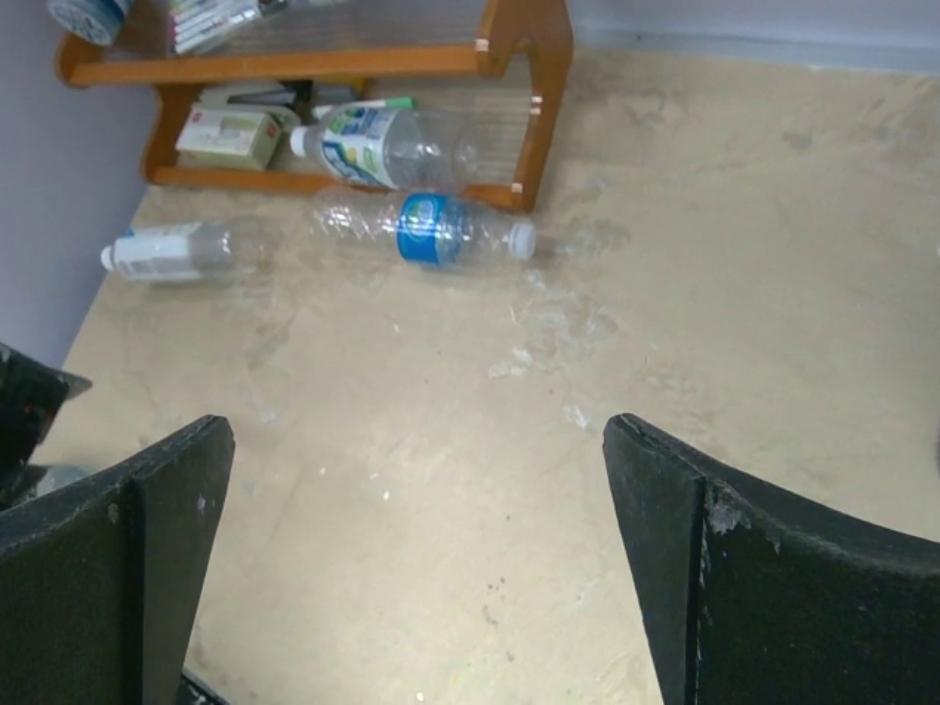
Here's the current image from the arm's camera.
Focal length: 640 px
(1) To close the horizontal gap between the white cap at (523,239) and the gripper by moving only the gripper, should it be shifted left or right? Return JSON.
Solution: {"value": "right"}
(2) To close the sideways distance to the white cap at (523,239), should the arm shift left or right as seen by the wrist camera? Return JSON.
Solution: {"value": "right"}
